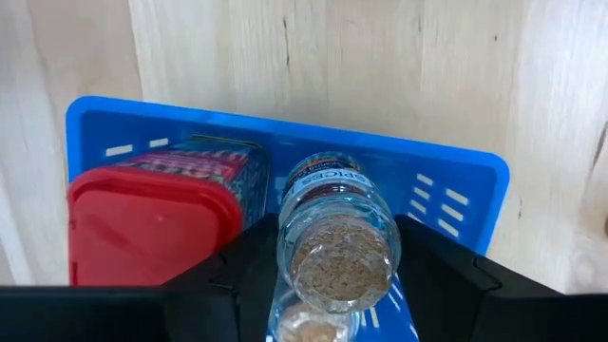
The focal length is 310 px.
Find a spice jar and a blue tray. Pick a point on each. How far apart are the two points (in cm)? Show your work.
Spice jar: at (338, 245), depth ≈ 8.2 cm
Blue tray: at (129, 123), depth ≈ 10.5 cm
Difference in the image plane ≈ 7.8 cm
Depth difference = 10.5 − 8.2 = 2.3 cm
Distance = √(difference in the image plane² + depth difference²) = √(7.8² + 2.3²) = 8.1 cm
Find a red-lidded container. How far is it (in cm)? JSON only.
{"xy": [165, 204], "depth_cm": 8.0}
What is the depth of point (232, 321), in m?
0.058
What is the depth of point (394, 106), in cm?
15.6
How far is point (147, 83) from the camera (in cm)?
15.3
